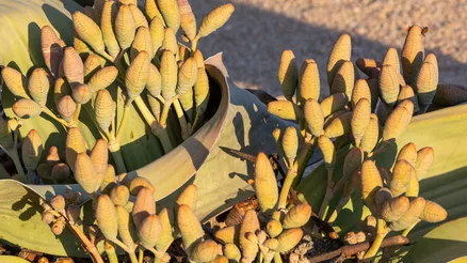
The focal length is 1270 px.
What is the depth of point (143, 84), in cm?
124.8
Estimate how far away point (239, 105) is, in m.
1.31
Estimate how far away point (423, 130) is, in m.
1.28
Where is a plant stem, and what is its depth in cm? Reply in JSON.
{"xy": [91, 251], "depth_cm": 118.6}
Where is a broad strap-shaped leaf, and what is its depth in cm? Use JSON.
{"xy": [162, 173], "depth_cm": 119.7}
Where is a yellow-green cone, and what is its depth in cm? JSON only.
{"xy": [266, 183], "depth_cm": 114.2}
